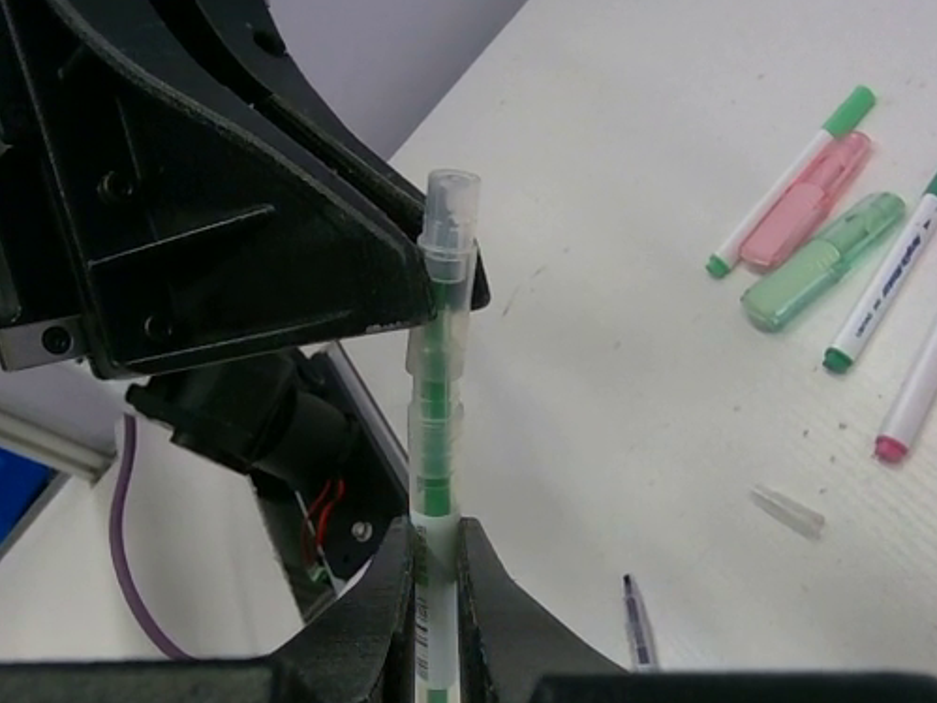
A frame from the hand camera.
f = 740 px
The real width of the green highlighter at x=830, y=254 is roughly 24 millimeters.
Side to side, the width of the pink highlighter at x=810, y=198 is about 26 millimeters.
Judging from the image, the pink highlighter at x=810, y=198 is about 86 millimeters long.
